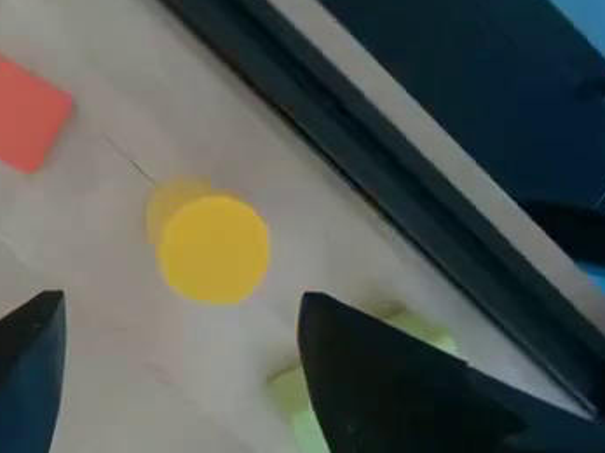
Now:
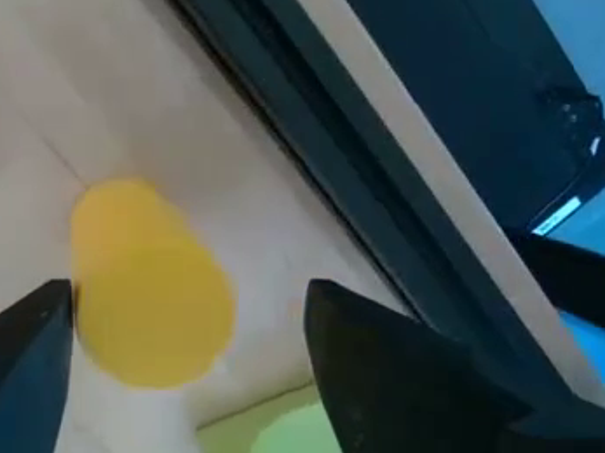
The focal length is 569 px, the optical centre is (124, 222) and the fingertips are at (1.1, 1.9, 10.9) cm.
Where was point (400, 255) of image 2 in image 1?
[427, 229]
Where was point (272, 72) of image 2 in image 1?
[286, 83]
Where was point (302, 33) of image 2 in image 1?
[302, 49]
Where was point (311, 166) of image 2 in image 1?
[336, 159]
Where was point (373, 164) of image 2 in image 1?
[384, 150]
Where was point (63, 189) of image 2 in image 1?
[140, 189]
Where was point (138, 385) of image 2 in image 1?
[198, 299]
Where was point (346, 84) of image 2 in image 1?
[342, 83]
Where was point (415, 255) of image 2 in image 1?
[441, 229]
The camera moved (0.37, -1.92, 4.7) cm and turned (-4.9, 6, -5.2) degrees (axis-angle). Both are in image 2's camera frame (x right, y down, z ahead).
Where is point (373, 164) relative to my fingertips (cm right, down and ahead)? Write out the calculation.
In image 1: (384, 150)
Lens distortion: small
With the camera's turn undone = (384, 150) rotated by (4.9, -6, 5.2) degrees = (325, 125)
Shift in x = 325 − 373 = -48 px
Pixels from centre = 325 − 124 = 201 px
Depth = (focal length × move right − pixels from centre × move ahead) / shift = (569 × 0.37 − 201 × 4.7) / (-48) = (210.53 − 944.7) / (-48) = -734.17 / (-48) = 15.3 cm
Right of the camera = (x − centre x) × depth / focal length = (373 − 124) × 15.3 / 569 = 6.7 cm
Down from the camera = (y − centre y) × depth / focal length = (164 − 222) × 15.3 / 569 = -1.6 cm
Offset = (right, down, depth) − fingertips = (6.7, -1.6, 15.3) − (1.1, 1.9, 10.9) = (5.6, -3.5, 4.4) cm
Between the fingers? no
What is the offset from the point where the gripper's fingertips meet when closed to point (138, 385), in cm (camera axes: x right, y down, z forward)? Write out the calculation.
In image 1: (198, 299)
Lens distortion: small
With the camera's turn undone = (198, 299) rotated by (4.9, -6, 5.2) degrees = (133, 253)
Shift in y = 253 − 385 = -132 px
Pixels from centre = 253 − 222 = 31 px
Depth = (focal length × move down − pixels from centre × move ahead) / shift = (569 × (-1.92) − 31 × 4.7) / (-132) = (-1092.48 − 145.7) / (-132) = -1238.18 / (-132) = 9.4 cm
Right of the camera = (x − centre x) × depth / focal length = (138 − 124) × 9.4 / 569 = 0.2 cm
Down from the camera = (y − centre y) × depth / focal length = (385 − 222) × 9.4 / 569 = 2.7 cm
Offset = (right, down, depth) − fingertips = (0.2, 2.7, 9.4) − (1.1, 1.9, 10.9) = (-0.9, 0.8, -1.5) cm
Between the fingers? yes
